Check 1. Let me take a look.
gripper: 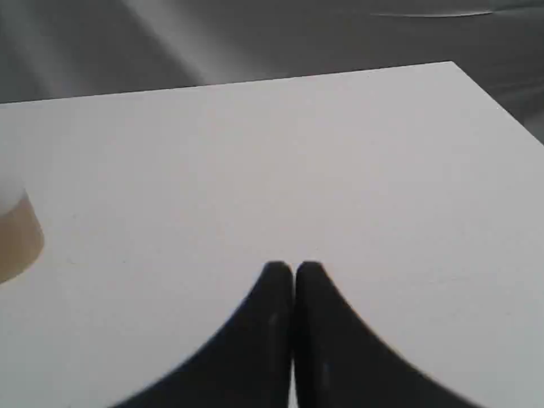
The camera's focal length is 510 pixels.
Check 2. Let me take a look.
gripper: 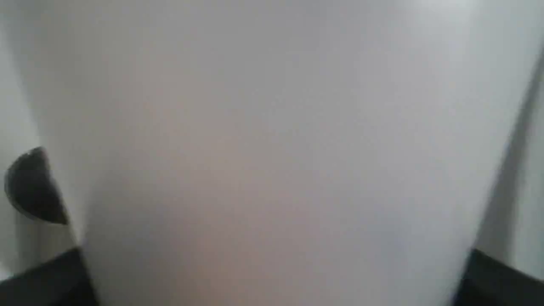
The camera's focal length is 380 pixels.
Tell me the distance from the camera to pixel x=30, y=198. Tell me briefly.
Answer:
Around 0.296 m.
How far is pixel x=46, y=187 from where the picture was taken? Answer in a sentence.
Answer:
That's 0.314 m.
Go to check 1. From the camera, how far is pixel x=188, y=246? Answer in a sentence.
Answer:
The camera is 0.401 m from pixel x=188, y=246.
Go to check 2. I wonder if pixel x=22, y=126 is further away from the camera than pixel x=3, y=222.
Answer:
Yes
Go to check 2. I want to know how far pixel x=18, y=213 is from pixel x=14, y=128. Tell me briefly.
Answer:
Roughly 0.251 m.
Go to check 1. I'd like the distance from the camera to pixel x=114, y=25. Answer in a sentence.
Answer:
The depth is 1.060 m.
